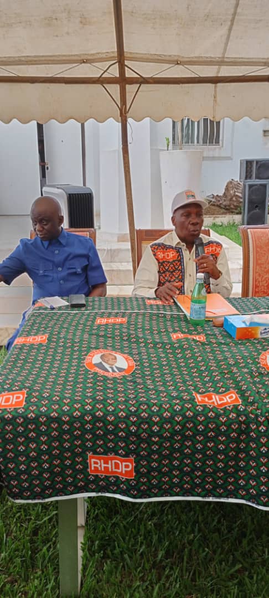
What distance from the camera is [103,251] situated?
6148 millimetres

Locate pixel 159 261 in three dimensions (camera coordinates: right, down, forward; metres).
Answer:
(0.14, -0.21, 2.51)

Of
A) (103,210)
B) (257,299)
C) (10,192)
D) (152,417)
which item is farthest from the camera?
(10,192)

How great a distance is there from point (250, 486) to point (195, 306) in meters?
0.79

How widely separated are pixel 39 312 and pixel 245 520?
1235 mm

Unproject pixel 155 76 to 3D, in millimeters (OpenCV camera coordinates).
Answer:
(166, -1727, 3457)

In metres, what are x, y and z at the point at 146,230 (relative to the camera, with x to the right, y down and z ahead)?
(0.08, -0.48, 3.11)

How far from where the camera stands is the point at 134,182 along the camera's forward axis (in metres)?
7.14

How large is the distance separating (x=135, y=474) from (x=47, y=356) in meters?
0.51

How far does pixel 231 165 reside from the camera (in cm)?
1319

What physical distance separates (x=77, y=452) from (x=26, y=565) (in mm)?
760

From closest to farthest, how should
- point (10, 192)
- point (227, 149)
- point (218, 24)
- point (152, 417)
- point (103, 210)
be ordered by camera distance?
point (152, 417) < point (218, 24) < point (103, 210) < point (10, 192) < point (227, 149)

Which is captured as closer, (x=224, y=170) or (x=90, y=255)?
(x=90, y=255)

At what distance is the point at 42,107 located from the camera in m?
3.53

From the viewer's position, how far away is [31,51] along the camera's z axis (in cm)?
304

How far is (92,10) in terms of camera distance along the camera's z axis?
2625 millimetres

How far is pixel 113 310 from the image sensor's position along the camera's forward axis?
202cm

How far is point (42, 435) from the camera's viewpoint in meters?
1.14

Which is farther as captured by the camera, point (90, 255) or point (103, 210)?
point (103, 210)

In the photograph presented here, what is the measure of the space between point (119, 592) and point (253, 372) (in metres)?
0.87

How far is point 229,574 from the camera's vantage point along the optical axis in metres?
1.56

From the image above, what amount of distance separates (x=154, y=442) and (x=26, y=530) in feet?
3.19
